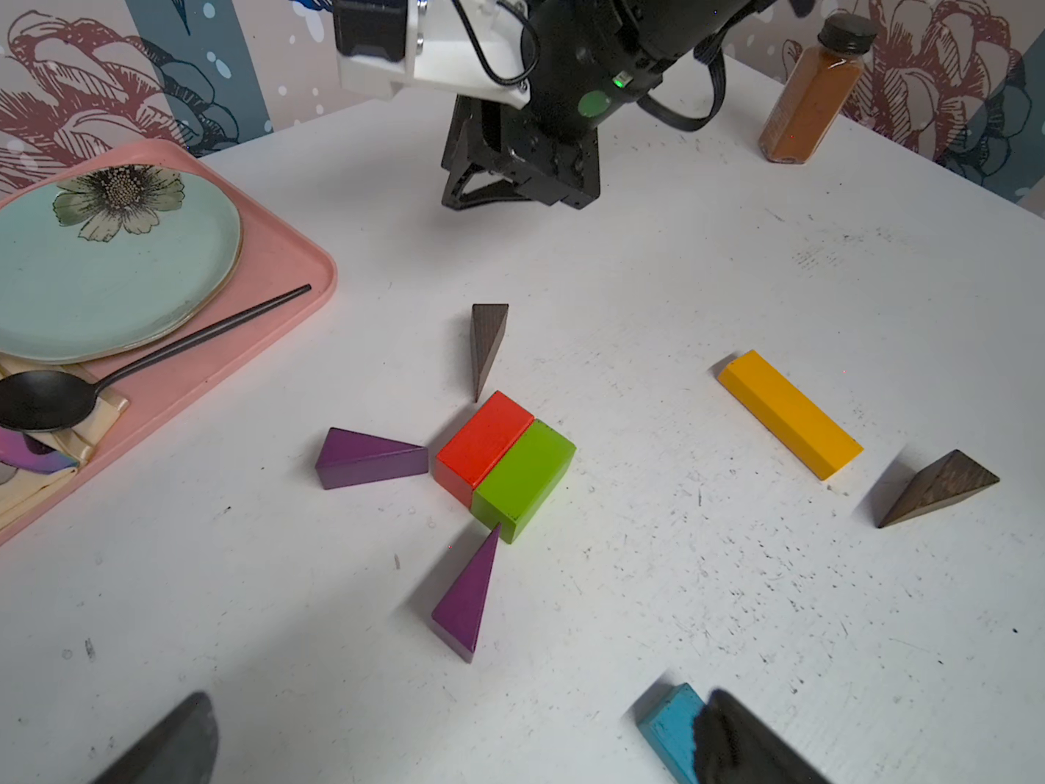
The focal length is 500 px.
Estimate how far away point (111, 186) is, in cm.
41.0
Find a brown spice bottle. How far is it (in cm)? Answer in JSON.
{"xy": [827, 71], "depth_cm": 43.5}
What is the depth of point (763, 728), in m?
0.081
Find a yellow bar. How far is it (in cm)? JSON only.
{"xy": [759, 387], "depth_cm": 33.6}
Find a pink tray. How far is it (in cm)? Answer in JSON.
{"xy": [289, 264], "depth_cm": 39.2}
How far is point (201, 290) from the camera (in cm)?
35.7
